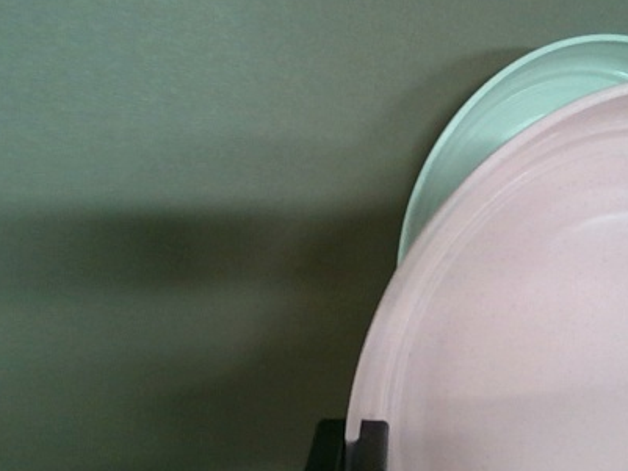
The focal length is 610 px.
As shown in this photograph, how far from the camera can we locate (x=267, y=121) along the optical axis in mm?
236

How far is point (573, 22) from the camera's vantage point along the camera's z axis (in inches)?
10.27

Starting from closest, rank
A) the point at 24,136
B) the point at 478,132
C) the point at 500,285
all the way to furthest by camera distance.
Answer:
the point at 500,285, the point at 24,136, the point at 478,132

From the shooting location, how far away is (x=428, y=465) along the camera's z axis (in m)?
0.166

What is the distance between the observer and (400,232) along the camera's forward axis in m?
0.255

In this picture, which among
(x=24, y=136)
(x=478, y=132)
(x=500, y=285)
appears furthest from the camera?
(x=478, y=132)

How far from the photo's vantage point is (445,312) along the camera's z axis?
6.39 inches

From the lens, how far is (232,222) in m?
0.238

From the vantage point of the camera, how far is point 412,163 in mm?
252

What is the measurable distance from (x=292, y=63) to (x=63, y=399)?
0.494ft

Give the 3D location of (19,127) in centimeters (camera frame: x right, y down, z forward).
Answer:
(-9.8, -3.7, 21.7)

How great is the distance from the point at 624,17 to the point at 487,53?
0.248 feet

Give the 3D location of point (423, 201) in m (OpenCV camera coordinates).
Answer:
(0.044, -0.014, 0.238)

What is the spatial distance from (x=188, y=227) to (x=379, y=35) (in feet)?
0.349

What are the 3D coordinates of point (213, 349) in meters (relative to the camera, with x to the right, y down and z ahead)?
(-0.038, 0.045, 0.244)

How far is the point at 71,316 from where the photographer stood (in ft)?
0.754

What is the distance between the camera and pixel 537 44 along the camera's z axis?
25.8cm

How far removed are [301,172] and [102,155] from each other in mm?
72

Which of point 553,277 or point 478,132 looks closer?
point 553,277

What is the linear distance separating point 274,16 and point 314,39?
0.055ft

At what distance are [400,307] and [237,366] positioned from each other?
10.9 centimetres

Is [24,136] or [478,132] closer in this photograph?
[24,136]
